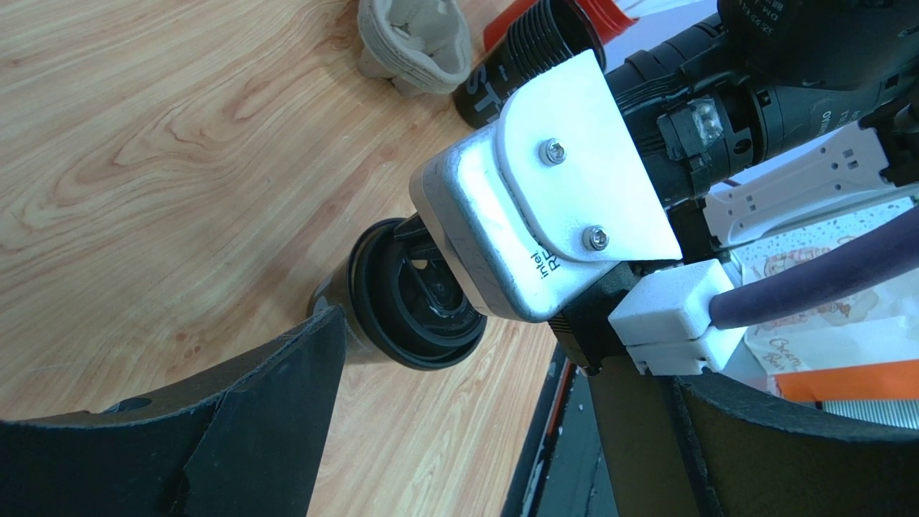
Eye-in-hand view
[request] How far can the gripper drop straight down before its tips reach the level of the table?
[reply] 20.0cm
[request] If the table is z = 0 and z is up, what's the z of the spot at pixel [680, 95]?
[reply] 26.6cm
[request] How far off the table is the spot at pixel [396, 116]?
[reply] 0.0cm
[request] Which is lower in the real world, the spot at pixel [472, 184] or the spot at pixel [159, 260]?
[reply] the spot at pixel [159, 260]
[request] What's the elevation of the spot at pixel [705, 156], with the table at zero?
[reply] 26.5cm
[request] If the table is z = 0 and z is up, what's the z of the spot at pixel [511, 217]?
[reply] 25.3cm
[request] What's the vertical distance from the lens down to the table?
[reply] 31.0cm
